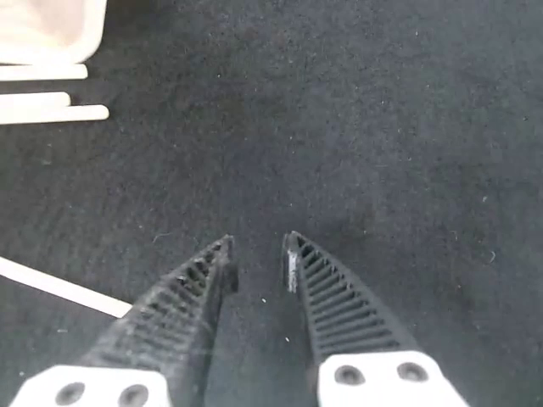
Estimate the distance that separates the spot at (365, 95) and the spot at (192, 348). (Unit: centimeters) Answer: Roughly 14.3 cm.
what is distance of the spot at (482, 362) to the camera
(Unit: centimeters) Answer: Roughly 15.9 cm.
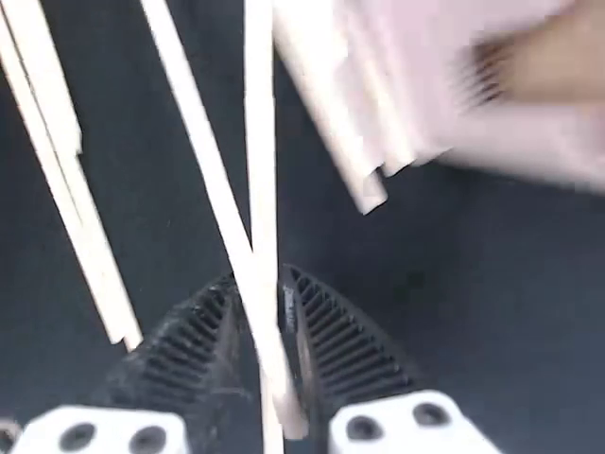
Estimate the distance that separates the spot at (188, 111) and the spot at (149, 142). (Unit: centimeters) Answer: Roughly 2.2 cm.
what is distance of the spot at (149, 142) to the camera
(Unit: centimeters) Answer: Roughly 19.0 cm.
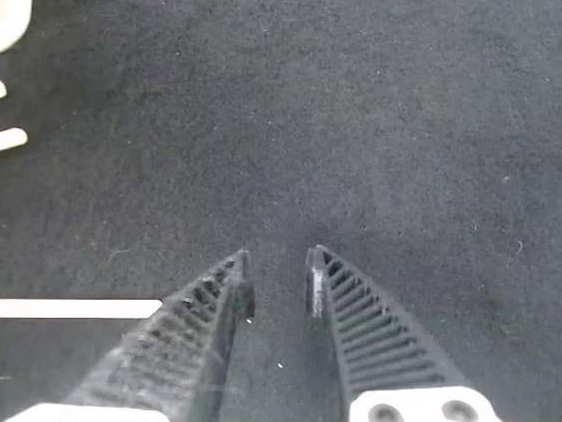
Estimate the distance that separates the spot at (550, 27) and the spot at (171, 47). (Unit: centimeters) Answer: Roughly 15.7 cm.
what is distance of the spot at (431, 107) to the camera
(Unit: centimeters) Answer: Roughly 17.8 cm.
